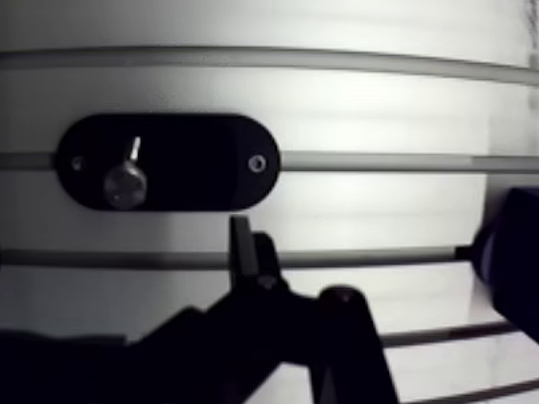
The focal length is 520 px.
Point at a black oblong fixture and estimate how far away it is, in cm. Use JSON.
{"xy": [199, 150], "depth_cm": 23.2}
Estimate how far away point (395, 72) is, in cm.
24.0
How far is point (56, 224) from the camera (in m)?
0.247
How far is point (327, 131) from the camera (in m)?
0.242
